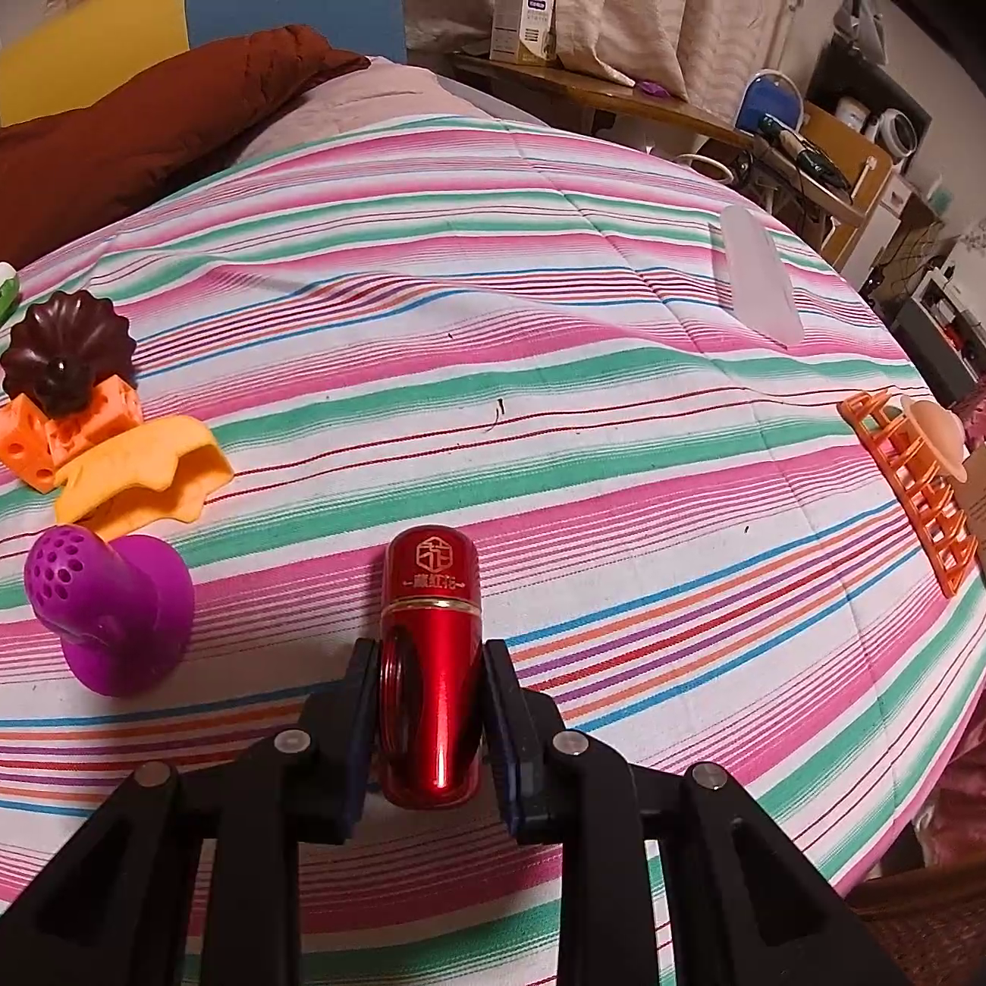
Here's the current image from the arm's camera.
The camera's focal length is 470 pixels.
> the red metal capsule how wide
Report lengths in centimeters.
2.4
> Depth of the purple perforated toy from the viewer, in centimeters?
10.5
> Which is at less depth: the red metal capsule or the striped bedspread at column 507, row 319?
red metal capsule
